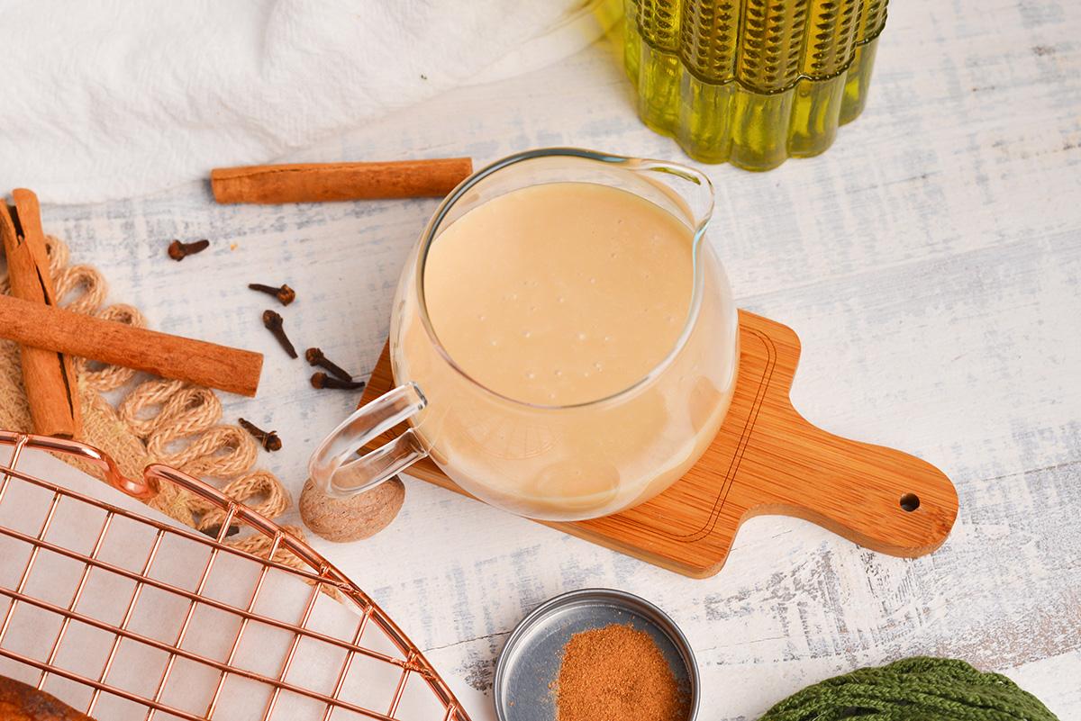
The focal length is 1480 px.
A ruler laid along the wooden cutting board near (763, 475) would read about 17 centimetres.
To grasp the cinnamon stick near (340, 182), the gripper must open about 1 centimetre.
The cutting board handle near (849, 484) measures 3 centimetres across.
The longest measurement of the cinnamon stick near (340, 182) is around 8 centimetres.
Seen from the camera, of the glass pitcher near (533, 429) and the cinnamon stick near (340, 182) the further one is the cinnamon stick.
